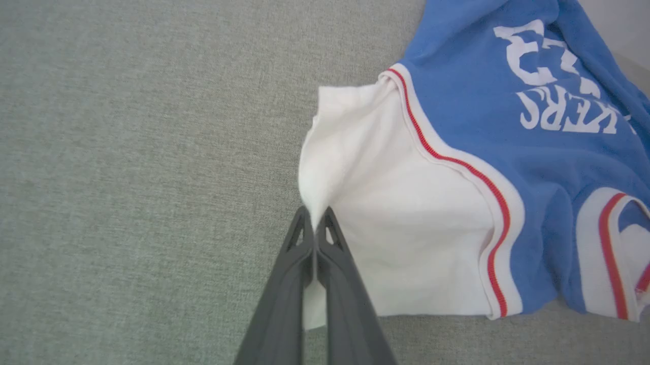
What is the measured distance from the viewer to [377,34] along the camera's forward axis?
0.633 ft

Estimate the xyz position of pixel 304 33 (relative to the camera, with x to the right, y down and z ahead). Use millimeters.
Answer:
(-15, -117, 178)

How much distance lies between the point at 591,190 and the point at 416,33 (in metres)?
0.162

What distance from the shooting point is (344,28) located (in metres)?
0.188

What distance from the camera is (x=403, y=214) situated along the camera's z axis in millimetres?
125

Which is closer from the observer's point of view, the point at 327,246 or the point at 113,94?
the point at 327,246

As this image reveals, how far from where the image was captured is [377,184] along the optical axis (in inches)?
5.14

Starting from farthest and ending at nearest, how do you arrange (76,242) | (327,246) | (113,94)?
(113,94)
(76,242)
(327,246)

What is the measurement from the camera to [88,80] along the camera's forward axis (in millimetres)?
140

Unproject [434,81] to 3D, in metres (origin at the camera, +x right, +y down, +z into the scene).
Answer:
(0.075, -0.078, 0.171)

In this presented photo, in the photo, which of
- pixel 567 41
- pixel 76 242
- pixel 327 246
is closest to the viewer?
pixel 327 246

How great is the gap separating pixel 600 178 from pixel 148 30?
319 mm

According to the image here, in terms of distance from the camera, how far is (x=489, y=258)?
0.137m

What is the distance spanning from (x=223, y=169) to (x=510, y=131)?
18.9 cm

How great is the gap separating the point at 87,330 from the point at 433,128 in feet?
0.687

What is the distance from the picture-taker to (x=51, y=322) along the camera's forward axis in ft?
0.345

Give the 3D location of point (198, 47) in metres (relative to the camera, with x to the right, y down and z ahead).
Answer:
(-0.082, -0.095, 0.158)

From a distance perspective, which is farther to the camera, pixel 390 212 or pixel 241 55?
pixel 241 55

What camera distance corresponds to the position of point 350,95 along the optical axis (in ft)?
0.447

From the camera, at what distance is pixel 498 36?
0.205m

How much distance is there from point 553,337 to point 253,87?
0.244 m

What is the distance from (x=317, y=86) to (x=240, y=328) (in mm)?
147

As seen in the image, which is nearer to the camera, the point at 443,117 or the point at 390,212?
the point at 390,212
